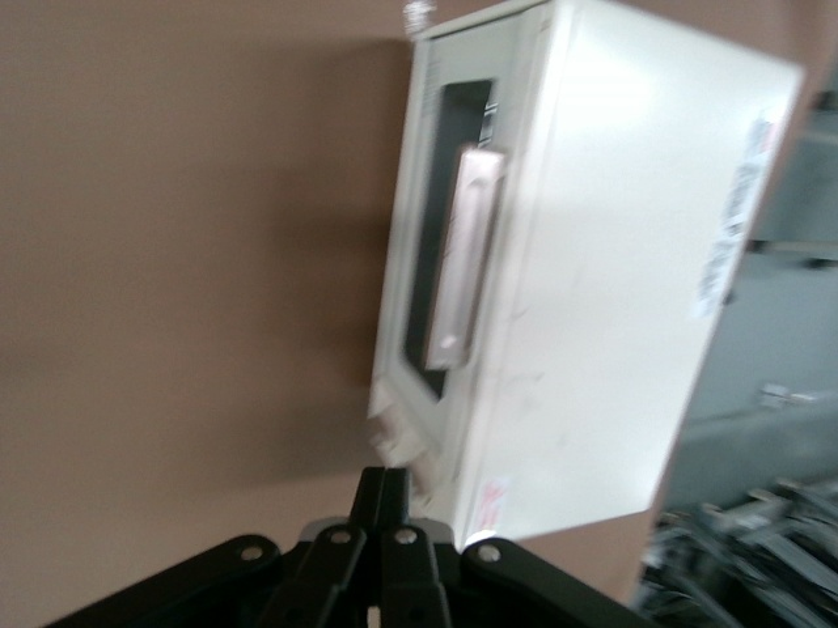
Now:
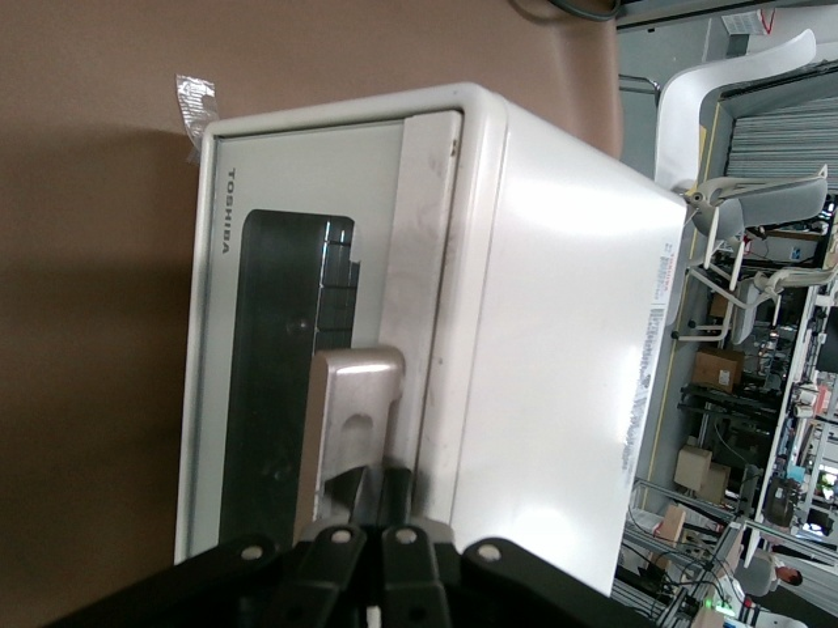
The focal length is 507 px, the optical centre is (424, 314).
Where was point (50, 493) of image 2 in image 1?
[323, 262]
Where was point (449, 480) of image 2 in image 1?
[525, 226]
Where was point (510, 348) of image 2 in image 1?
[575, 155]
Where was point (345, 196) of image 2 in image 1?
[492, 65]
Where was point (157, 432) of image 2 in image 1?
[379, 240]
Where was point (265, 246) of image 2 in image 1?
[448, 106]
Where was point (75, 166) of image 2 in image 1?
[348, 63]
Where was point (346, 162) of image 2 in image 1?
[494, 44]
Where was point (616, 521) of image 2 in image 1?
[689, 338]
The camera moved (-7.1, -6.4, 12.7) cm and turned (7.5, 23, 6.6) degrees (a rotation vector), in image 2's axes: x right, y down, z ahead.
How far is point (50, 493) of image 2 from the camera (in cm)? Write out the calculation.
In image 1: (323, 262)
Lens distortion: small
Without the rotation = (323, 262) rotated by (-7.5, -23, -6.6) degrees = (77, 353)
Disparity in y = 353 - 493 = -140 px
Pixels from centre = 353 - 314 = 39 px
Depth = (focal length × move down - pixels from centre × move ahead) / disparity = (507 × (-6.4) - 39 × 12.7) / (-140) = (-3244.8 - 495.3) / (-140) = -3740.1 / (-140) = 26.7 cm
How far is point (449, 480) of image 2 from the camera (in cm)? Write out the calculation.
In image 1: (525, 226)
Lens distortion: small
Without the rotation = (525, 226) rotated by (-7.5, -23, -6.6) degrees = (312, 295)
Disparity in y = 295 - 480 = -185 px
Pixels from centre = 295 - 314 = -19 px
Depth = (focal length × move down - pixels from centre × move ahead) / disparity = (507 × (-6.4) - (-19) × 12.7) / (-185) = (-3244.8 - (-241.3)) / (-185) = -3003.5 / (-185) = 16.2 cm
